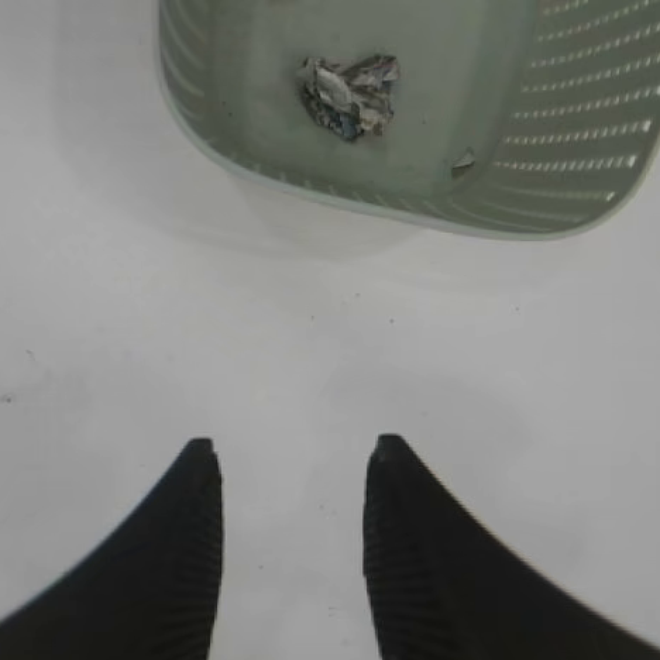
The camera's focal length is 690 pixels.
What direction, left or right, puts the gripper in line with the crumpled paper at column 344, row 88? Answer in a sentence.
Relative to the gripper, the crumpled paper at column 344, row 88 is on the right.
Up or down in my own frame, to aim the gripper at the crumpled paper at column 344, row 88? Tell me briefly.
It's up in the gripper's frame.
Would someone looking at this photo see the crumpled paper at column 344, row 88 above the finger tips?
Yes.
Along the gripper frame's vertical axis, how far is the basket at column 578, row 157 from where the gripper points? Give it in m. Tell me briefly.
You'd move 0.023 m up.
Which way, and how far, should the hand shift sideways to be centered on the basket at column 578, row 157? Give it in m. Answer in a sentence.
I need to move sideways to line up with the basket at column 578, row 157, and the move is 0.100 m to the right.
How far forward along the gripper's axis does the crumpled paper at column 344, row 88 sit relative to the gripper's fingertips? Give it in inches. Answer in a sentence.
Projected onto the approach axis, the distance from the fingertips to the crumpled paper at column 344, row 88 comes to 6.0 in.
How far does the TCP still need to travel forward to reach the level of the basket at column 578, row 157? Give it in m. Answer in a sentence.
In the gripper's forward direction, the gap from the tips to the basket at column 578, row 157 measures 0.134 m.
